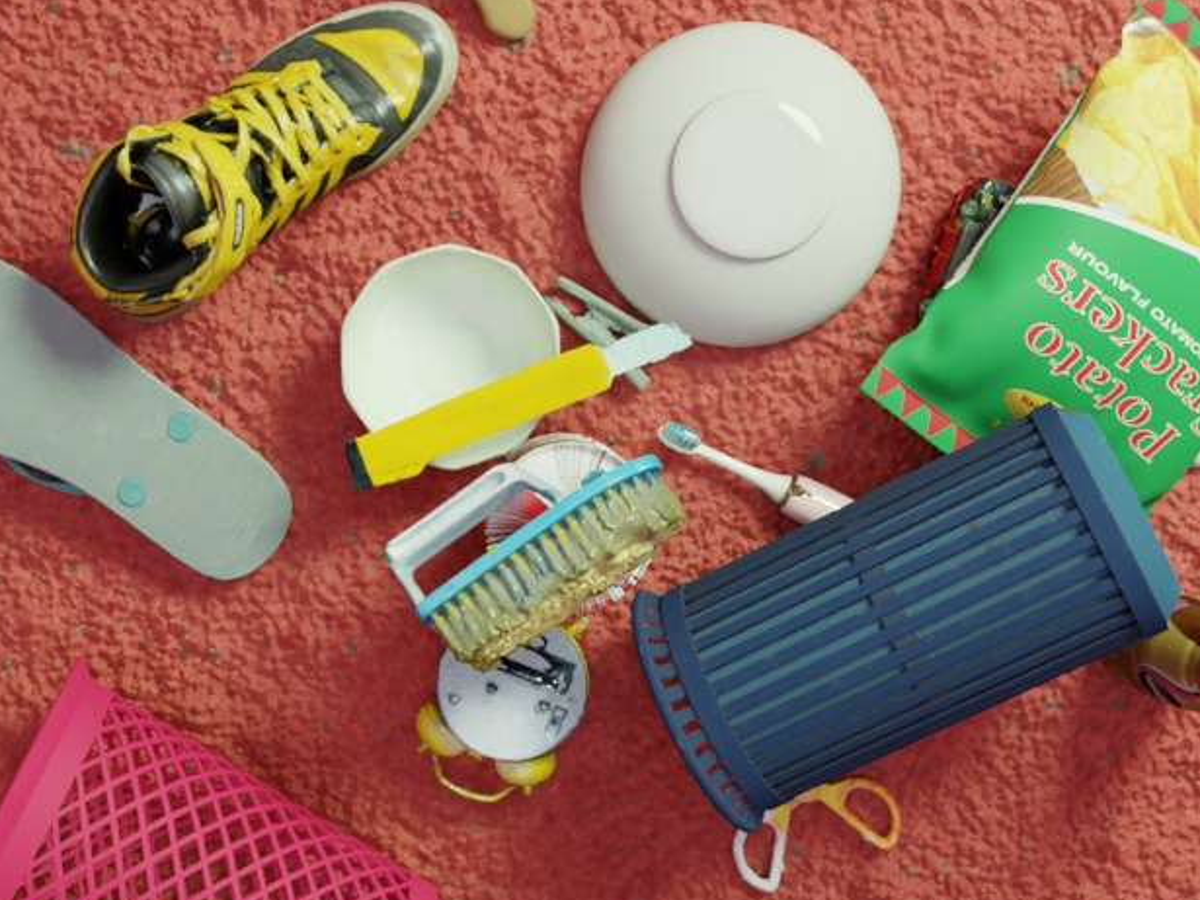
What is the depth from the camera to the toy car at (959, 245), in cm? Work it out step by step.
Edge pixels: (1010, 184), (918, 313)
True size across the line of sight ≈ 8.7 cm
Size in pixels = √((1010 − 918)² + (313 − 184)²) = 158 px
Focal length ≈ 1790 px
Depth = focal length × true size / size in pixels = 1790 × 8.7 / 158 = 98.6 cm
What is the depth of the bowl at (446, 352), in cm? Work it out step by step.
Edge pixels: (449, 245), (449, 469)
True size across the line of sight ≈ 12.1 cm
Size in pixels = 469 − 245 = 224 px
Depth = focal length × true size / size in pixels = 1790 × 12.1 / 224 = 96.7 cm
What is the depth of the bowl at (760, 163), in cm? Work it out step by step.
Edge pixels: (746, 21), (746, 347)
True size across the line of sight ≈ 17.5 cm
Size in pixels = 347 − 21 = 326 px
Depth = focal length × true size / size in pixels = 1790 × 17.5 / 326 = 96.1 cm
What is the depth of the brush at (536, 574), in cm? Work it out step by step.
Edge pixels: (420, 616), (659, 462)
True size across the line of sight ≈ 13.7 cm
Size in pixels = √((659 − 420)² + (616 − 462)²) = 284 px
Depth = focal length × true size / size in pixels = 1790 × 13.7 / 284 = 86.3 cm
